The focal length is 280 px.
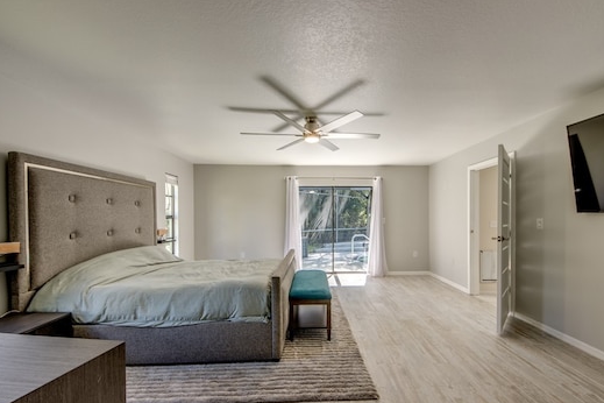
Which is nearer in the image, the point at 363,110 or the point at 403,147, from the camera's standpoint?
the point at 363,110

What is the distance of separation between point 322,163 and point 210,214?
251cm

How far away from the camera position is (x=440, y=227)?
5272mm

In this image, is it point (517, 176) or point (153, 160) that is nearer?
point (517, 176)

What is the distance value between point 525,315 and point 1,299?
4833mm

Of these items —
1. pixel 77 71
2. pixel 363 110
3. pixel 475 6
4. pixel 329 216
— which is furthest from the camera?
pixel 329 216

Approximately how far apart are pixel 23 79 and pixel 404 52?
2.76 metres

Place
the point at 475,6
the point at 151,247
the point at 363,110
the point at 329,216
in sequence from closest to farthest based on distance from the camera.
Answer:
the point at 475,6, the point at 363,110, the point at 151,247, the point at 329,216

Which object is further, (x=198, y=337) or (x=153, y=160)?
(x=153, y=160)

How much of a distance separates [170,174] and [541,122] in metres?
5.07

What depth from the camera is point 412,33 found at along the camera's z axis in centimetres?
161

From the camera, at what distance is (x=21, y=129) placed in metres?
2.38

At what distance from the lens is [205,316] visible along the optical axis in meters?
2.34

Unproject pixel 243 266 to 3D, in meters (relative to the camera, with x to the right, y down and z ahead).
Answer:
(-0.65, 0.75, 3.27)

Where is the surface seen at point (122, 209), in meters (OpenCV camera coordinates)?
(-1.97, 0.10, 3.30)

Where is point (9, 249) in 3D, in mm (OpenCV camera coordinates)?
(-1987, 339, 2077)

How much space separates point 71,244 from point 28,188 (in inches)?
22.6

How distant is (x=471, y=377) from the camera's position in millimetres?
2016

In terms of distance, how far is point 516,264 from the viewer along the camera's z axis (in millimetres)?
3157

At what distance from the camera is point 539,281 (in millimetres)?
2826

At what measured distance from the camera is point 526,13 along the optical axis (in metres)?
1.43

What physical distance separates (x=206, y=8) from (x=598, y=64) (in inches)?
101

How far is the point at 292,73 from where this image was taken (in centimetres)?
212
